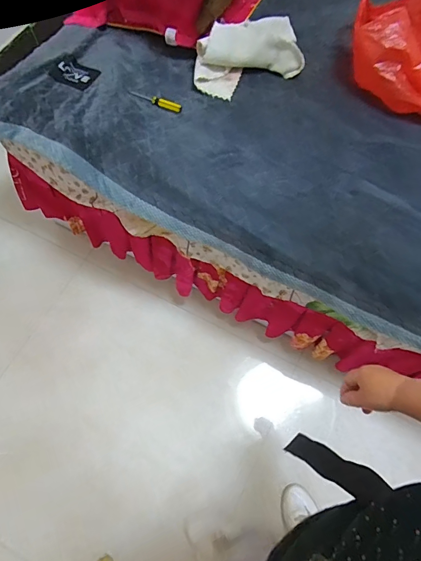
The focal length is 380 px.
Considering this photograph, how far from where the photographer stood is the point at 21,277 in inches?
49.45

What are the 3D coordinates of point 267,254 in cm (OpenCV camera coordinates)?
(12.5, -5.6, 83.3)

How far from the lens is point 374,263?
78.9cm

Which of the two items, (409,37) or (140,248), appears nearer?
(409,37)

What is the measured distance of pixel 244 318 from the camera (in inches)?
45.78

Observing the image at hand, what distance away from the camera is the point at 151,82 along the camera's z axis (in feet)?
3.10

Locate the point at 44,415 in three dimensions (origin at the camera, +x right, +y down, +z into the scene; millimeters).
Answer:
(-486, 396, 1122)

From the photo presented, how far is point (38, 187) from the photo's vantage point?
1.10 meters

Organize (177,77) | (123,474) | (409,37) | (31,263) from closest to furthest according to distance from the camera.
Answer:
(409,37) → (177,77) → (123,474) → (31,263)

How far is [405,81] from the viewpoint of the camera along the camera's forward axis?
0.87 metres

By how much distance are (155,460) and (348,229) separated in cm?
81.2

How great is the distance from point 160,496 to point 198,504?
110 mm

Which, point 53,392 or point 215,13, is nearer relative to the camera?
point 215,13

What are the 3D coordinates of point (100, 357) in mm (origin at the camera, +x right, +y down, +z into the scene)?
(-341, 238, 1186)

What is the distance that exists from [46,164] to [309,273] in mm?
702

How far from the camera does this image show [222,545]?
916 millimetres

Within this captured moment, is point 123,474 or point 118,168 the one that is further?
point 123,474

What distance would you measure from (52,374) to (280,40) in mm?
1094

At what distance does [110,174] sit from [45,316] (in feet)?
1.92

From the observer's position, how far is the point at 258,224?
822mm

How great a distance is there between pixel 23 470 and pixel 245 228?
909 millimetres

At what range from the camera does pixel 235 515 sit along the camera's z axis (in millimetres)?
1003

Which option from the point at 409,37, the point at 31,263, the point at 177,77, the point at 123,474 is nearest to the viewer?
the point at 409,37
